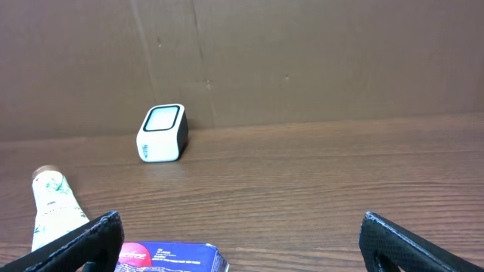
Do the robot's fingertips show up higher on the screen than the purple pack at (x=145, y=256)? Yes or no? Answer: Yes
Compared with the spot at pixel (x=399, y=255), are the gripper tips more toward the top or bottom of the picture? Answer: Top
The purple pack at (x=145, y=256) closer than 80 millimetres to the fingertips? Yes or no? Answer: No
